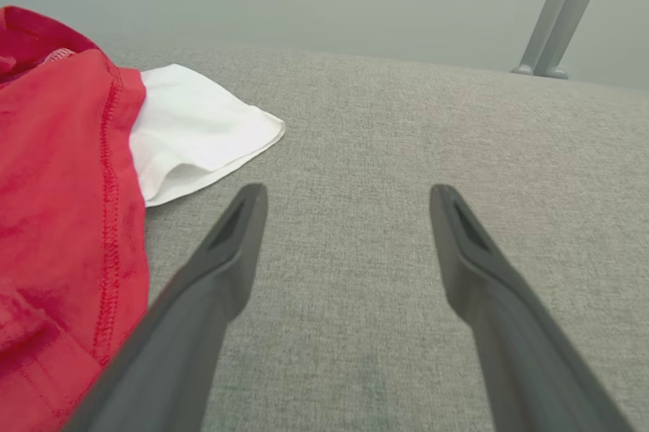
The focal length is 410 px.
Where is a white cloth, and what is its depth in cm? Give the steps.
Location: (200, 132)
Opposite edges: (130, 145), (248, 105)
Size in the image = sqrt((248 - 130)**2 + (145 - 105)**2) = 125 px
Physical size ~ 7.0 cm
Depth = focal length * physical size / size in the image = 410 * 7.0 / 125 = 23.0 cm
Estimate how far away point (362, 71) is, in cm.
33.2
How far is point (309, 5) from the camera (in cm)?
62.1
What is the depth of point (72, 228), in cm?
16.6
